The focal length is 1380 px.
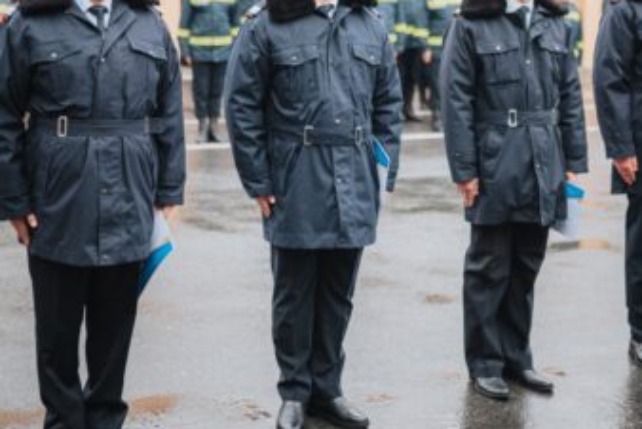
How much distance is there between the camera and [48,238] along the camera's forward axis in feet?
17.5

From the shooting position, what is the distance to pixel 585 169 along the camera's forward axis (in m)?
6.78

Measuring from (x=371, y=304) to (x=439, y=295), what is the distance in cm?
53

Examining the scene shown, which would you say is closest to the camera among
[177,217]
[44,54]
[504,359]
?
[44,54]

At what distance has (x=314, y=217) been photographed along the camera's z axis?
19.3ft

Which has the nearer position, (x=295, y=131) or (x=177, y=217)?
(x=295, y=131)

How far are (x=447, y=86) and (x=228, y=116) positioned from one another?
1148 millimetres

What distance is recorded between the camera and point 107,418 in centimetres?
557

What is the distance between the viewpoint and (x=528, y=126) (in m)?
6.49

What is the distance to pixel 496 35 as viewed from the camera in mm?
6475

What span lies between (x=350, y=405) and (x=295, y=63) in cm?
154

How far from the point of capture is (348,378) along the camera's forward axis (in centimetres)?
672

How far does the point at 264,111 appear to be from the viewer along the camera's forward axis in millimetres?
6060

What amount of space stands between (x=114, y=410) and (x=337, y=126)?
151cm

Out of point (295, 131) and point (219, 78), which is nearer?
point (295, 131)

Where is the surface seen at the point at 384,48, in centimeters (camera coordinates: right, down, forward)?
(28, -74, 614)

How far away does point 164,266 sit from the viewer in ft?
30.8

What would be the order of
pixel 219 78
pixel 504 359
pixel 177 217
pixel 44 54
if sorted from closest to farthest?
pixel 44 54, pixel 504 359, pixel 177 217, pixel 219 78

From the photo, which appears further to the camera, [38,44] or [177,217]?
[177,217]

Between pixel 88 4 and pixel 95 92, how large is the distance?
0.36 m

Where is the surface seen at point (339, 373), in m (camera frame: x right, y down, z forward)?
(0.08, 0.70, 6.13)

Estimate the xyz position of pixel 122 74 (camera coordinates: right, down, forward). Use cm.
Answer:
(-77, -54, 533)

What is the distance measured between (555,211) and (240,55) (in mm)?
1713
